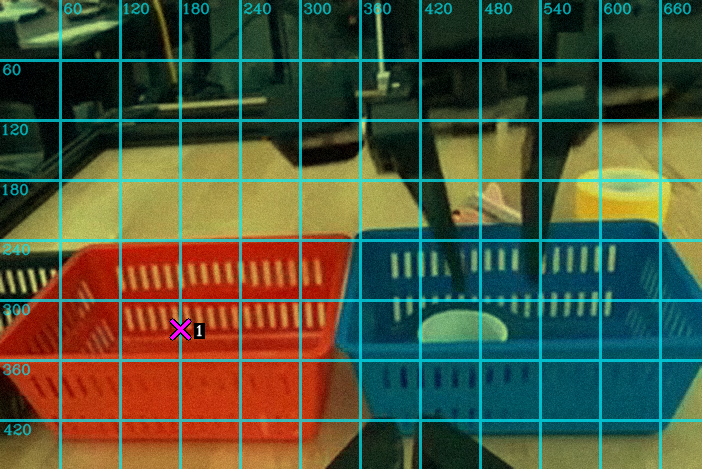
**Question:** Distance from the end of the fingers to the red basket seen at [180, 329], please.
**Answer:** ~31.3 centimetres

